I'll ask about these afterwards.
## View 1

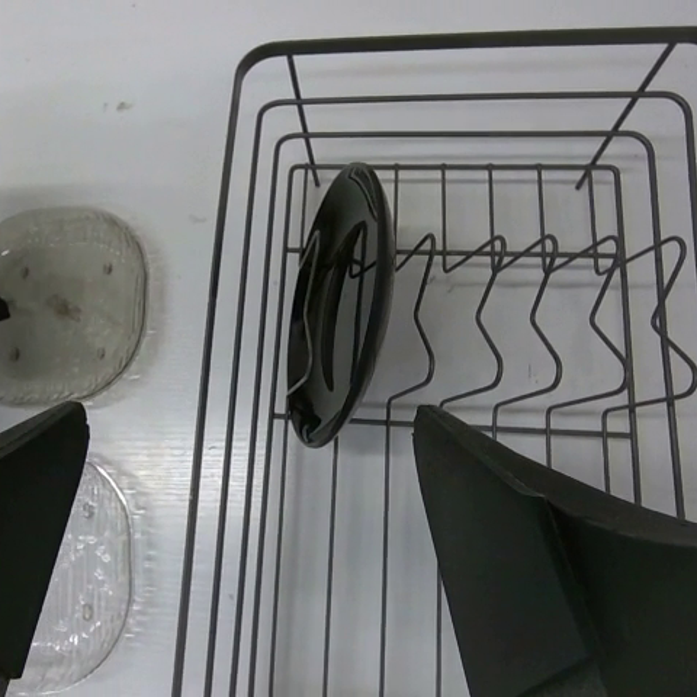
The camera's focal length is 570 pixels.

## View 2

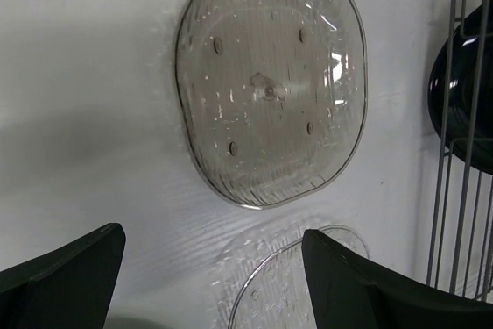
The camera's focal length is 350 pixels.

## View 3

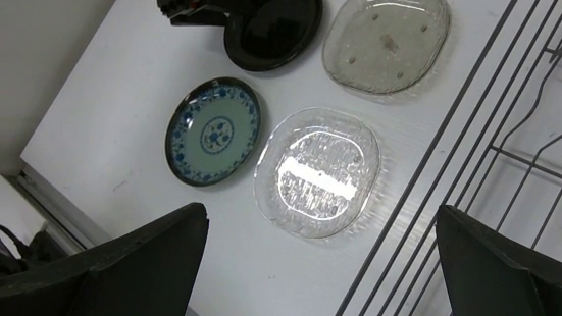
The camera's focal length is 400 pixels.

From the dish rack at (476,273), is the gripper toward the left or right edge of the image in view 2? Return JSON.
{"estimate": "left"}

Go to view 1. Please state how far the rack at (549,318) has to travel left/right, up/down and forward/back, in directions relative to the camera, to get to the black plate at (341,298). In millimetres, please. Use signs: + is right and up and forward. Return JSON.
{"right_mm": -143, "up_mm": 6, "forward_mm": -83}

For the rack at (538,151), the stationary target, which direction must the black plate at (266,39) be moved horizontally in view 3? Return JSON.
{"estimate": "right"}

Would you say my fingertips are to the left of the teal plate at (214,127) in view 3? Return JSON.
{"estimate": false}

